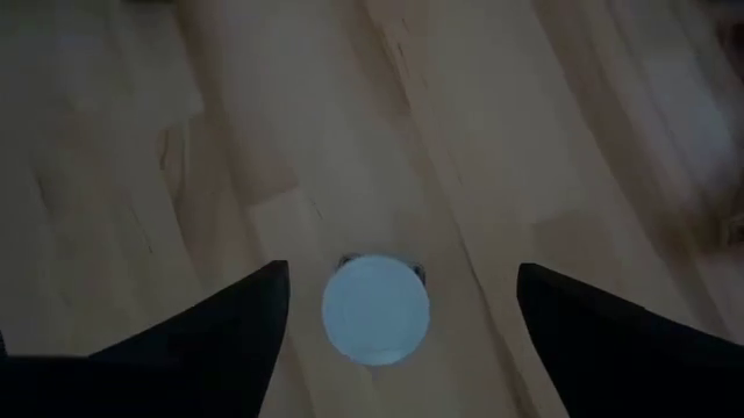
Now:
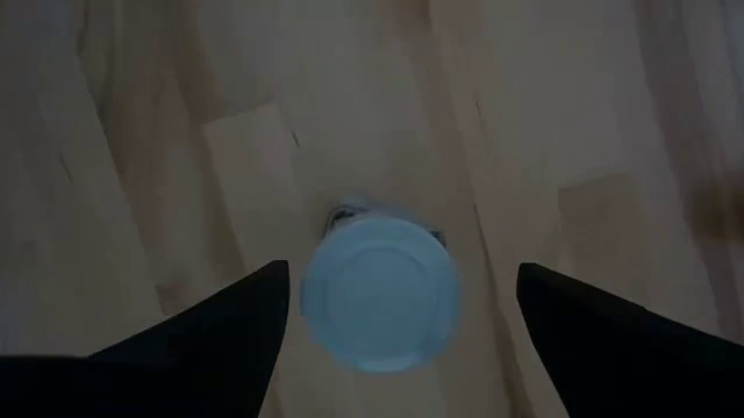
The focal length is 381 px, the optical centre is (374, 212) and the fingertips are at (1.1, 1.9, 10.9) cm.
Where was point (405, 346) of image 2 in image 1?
[393, 341]
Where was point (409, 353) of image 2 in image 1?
[397, 346]
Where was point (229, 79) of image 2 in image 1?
[267, 171]
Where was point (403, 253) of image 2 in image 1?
[386, 275]
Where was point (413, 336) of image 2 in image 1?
[397, 333]
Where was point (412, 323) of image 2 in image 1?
[396, 324]
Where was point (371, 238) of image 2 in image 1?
[362, 266]
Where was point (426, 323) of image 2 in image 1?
[406, 323]
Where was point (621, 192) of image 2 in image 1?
[585, 222]
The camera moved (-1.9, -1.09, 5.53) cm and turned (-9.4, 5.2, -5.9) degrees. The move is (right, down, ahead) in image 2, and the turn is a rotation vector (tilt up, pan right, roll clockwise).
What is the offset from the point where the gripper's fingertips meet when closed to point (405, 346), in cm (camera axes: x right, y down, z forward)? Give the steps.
Match in image 1: (393, 341)
Lens distortion: small
With the camera's turn undone = (393, 341) rotated by (9.4, -5.2, 5.9) degrees = (349, 274)
Shift in y = 274 - 346 = -72 px
Pixels from centre = 274 - 212 = 62 px
Depth = (focal length × move down - pixels from centre × move ahead) / shift = (381 × (-1.09) - 62 × 5.53) / (-72) = (-415.29 - 342.86) / (-72) = -758.15 / (-72) = 10.5 cm
Right of the camera = (x - centre x) × depth / focal length = (405 - 374) × 10.5 / 381 = 0.9 cm
Down from the camera = (y - centre y) × depth / focal length = (346 - 212) × 10.5 / 381 = 3.7 cm
From the fingertips = (right, down, depth) - fingertips = (0.9, 3.7, 10.5) - (1.1, 1.9, 10.9) = (-0.2, 1.8, -0.4) cm
Would the fingertips close on that exact spot? maybe
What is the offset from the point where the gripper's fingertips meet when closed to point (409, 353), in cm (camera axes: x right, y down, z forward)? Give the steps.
Match in image 1: (397, 346)
Lens distortion: small
With the camera's turn undone = (397, 346) rotated by (9.4, -5.2, 5.9) degrees = (352, 279)
Shift in y = 279 - 353 = -74 px
Pixels from centre = 279 - 212 = 67 px
Depth = (focal length × move down - pixels from centre × move ahead) / shift = (381 × (-1.09) - 67 × 5.53) / (-74) = (-415.29 - 370.51) / (-74) = -785.8 / (-74) = 10.6 cm
Right of the camera = (x - centre x) × depth / focal length = (409 - 374) × 10.6 / 381 = 1.0 cm
Down from the camera = (y - centre y) × depth / focal length = (353 - 212) × 10.6 / 381 = 3.9 cm
From the fingertips = (right, down, depth) - fingertips = (1.0, 3.9, 10.6) - (1.1, 1.9, 10.9) = (-0.1, 2.0, -0.3) cm
Would the fingertips close on that exact spot? no
